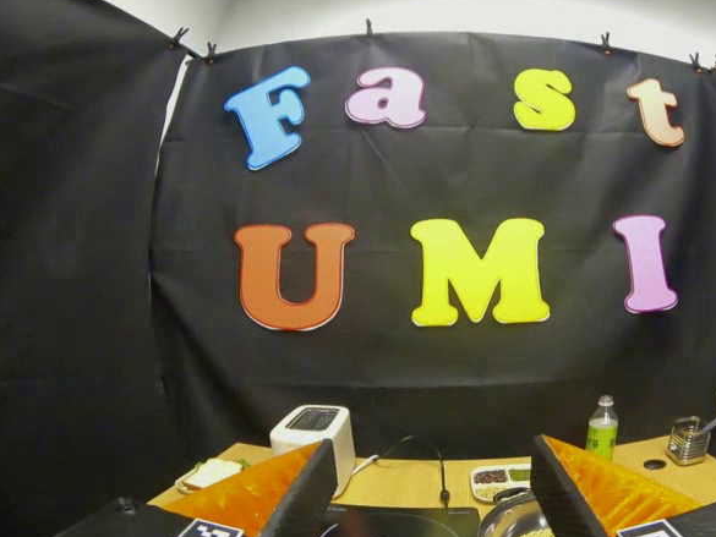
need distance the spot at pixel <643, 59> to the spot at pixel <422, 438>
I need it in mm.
The real-world distance between the spot at pixel <643, 59> and the spot at pixel <422, 438> is approximately 1436 mm.
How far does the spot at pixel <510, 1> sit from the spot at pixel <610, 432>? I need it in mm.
The spot at pixel <510, 1> lies at a distance from the spot at pixel <610, 432> of about 1551 mm.
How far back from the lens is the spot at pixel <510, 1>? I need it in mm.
The spot at pixel <510, 1> appears at a camera distance of 1038 mm.
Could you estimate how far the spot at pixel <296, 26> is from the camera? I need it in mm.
Judging by eye, the spot at pixel <296, 26> is 1214 mm from the camera.
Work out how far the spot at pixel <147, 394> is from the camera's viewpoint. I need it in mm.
From the viewpoint of this photo, the spot at pixel <147, 394> is 866 mm away.
